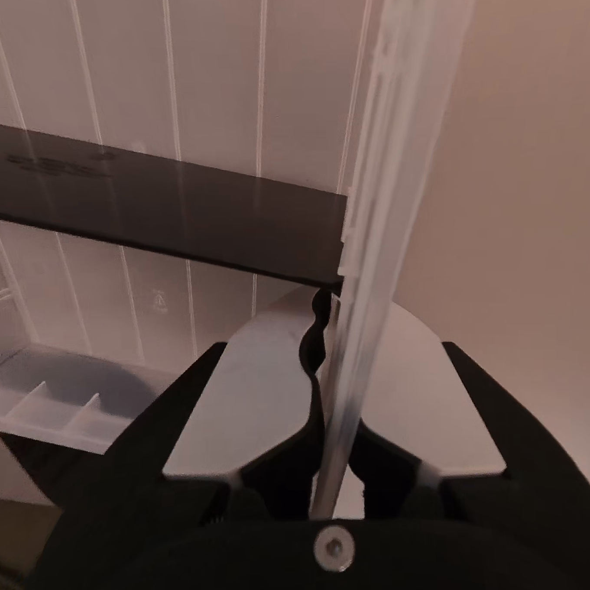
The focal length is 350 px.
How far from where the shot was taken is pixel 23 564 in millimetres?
406

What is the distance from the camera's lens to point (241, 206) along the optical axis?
0.127 meters

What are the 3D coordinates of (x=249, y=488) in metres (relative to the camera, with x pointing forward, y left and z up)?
(0.063, 0.007, -0.035)

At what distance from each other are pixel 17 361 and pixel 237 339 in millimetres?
196

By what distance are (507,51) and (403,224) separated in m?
0.110

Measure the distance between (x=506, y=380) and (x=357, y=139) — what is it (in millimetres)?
149

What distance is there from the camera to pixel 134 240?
10.2 cm

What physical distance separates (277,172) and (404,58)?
4.37 inches

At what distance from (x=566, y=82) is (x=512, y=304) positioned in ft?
0.302

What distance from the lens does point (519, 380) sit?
0.582 ft

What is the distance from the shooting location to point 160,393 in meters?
0.227

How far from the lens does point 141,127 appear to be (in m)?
0.158

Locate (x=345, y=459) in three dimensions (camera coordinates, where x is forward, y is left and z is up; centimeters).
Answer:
(8.5, -1.3, -4.1)

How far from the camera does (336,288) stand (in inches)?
3.53

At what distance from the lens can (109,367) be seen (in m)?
0.232

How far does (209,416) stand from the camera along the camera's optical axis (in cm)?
7.7

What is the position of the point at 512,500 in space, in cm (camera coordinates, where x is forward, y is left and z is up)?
(5.4, -3.7, -3.5)
